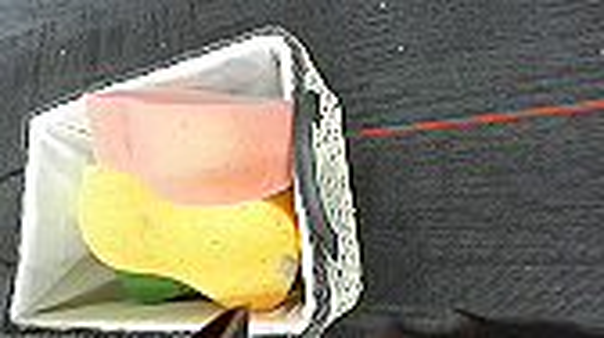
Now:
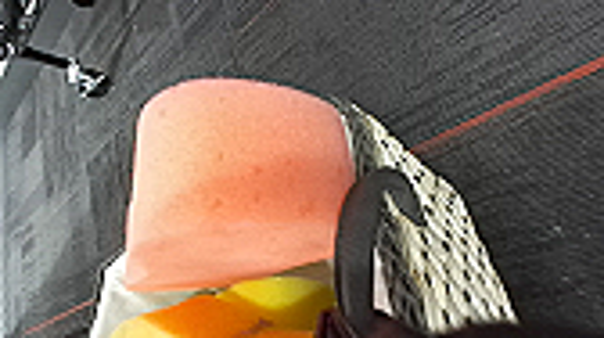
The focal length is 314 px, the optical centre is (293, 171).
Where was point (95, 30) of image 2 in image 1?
out of view
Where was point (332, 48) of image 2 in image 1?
hidden
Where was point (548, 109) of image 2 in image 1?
[388, 144]
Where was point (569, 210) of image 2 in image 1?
[373, 211]
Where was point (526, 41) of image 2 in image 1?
[395, 94]
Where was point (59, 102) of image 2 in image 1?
out of view
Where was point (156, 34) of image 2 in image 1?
out of view
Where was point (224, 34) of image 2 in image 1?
out of view
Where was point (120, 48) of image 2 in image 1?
out of view
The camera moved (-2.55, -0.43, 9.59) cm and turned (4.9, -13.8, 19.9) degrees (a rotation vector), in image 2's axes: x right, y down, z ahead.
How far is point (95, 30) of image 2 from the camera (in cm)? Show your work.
Same point in image 1: out of view, so can't triangulate
Estimated depth ≈ 93.4 cm
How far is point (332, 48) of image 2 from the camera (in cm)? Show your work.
Same point in image 1: hidden, so can't triangulate
Estimated depth ≈ 42.5 cm
